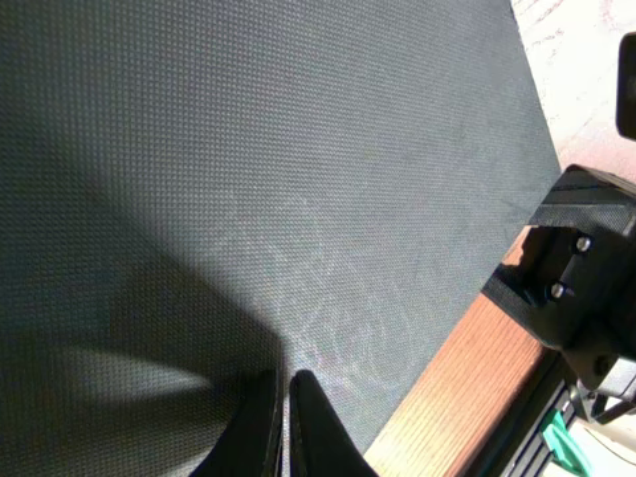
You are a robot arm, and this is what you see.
estimated 3D distance, the point at column 415, row 167 to the point at column 512, row 48: 5 centimeters
Euclidean distance the point at column 587, row 353 to the point at column 579, row 245: 4 centimeters
measured distance the point at column 468, row 110 to the point at column 439, row 448: 25 centimeters
camera-to-point at column 579, row 245 distance: 17 centimeters
estimated depth of the point at column 512, row 48: 12 centimeters
camera-nearest of the point at column 468, row 110 and the point at column 587, row 353: the point at column 468, row 110
the point at column 191, row 380 vs the point at column 415, row 167 nearer camera: the point at column 191, row 380
